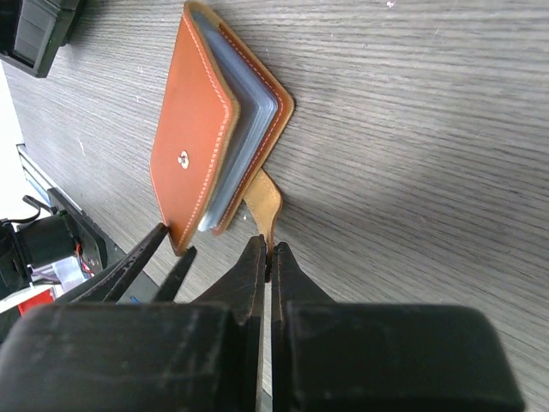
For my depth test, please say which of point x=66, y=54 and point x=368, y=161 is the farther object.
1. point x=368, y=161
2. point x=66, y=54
2. point x=66, y=54
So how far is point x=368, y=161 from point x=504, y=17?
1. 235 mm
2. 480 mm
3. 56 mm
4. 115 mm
3. 56 mm
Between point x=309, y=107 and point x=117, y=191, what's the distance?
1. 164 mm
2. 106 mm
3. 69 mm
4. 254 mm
4. 254 mm
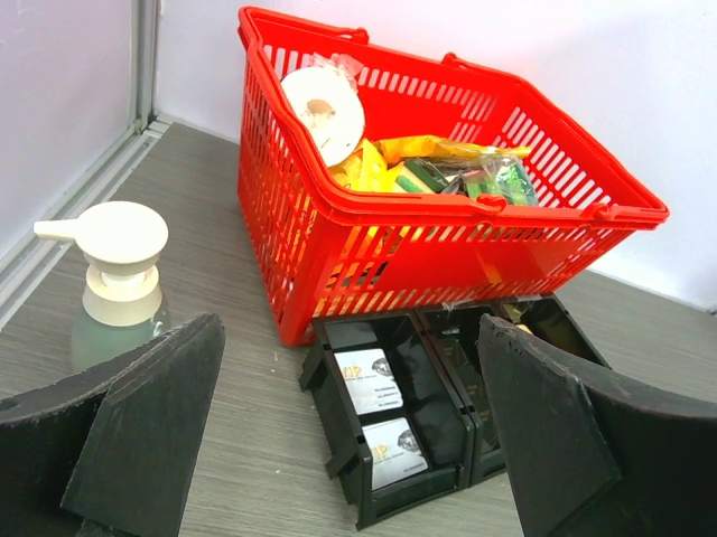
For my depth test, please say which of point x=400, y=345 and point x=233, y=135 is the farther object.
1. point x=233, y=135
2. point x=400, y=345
1. point x=233, y=135
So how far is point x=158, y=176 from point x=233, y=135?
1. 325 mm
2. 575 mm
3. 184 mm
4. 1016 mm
3. 184 mm
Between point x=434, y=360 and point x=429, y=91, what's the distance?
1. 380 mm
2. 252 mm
1. 380 mm
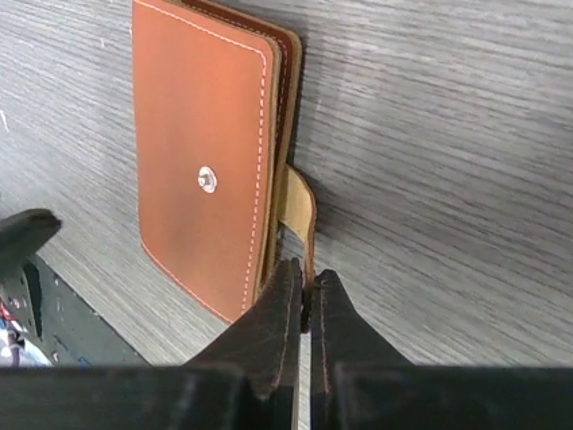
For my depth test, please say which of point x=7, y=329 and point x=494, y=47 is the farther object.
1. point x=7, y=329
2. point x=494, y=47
1. point x=7, y=329
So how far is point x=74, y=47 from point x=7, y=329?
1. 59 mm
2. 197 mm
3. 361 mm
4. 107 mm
3. 361 mm
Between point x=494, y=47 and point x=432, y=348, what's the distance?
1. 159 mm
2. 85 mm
2. 85 mm
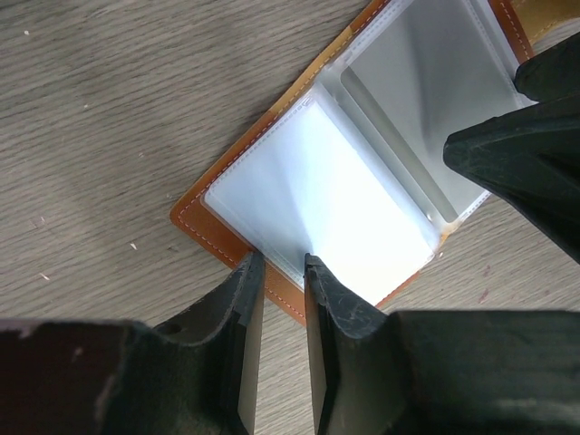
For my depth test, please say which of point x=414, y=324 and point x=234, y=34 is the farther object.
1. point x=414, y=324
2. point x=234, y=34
2. point x=234, y=34
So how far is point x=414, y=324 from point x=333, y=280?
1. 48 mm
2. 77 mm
2. 77 mm
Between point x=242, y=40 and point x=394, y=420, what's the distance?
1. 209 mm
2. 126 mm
2. 126 mm
